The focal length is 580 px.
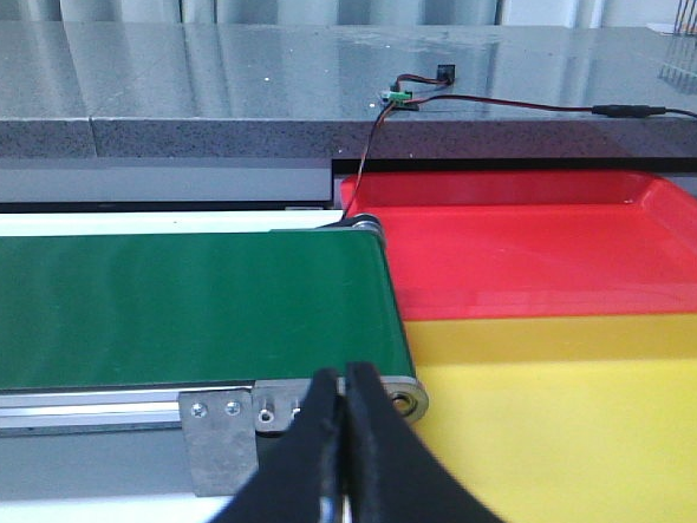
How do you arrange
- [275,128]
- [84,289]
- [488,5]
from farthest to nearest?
1. [488,5]
2. [275,128]
3. [84,289]

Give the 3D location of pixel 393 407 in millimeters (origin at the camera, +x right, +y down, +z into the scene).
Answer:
(7, 24, 95)

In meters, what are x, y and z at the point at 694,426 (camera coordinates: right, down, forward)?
(0.196, 0.094, 0.334)

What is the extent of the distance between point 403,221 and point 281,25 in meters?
0.596

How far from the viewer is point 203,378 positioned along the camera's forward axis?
26.8 centimetres

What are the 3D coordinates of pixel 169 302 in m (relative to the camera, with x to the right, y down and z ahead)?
(-0.099, 0.023, 0.320)

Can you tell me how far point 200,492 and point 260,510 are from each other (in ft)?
0.813

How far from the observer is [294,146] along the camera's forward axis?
21.33 inches

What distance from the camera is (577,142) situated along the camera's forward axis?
0.545 m

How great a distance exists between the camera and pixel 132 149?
0.537m

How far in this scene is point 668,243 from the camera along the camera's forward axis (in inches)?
20.70

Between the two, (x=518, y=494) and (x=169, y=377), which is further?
(x=518, y=494)

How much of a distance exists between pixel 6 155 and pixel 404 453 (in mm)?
571

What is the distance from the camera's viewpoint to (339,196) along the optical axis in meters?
0.587

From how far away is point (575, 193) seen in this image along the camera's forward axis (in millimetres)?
580

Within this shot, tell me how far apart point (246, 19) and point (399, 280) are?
756 mm

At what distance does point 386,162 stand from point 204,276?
0.901 ft

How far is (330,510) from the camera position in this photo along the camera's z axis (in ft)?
0.227

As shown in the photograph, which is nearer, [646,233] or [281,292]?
[281,292]

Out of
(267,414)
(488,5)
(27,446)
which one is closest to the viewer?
(267,414)

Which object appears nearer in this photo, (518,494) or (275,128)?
(518,494)

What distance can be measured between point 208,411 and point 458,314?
0.174 m

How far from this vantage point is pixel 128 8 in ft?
3.259
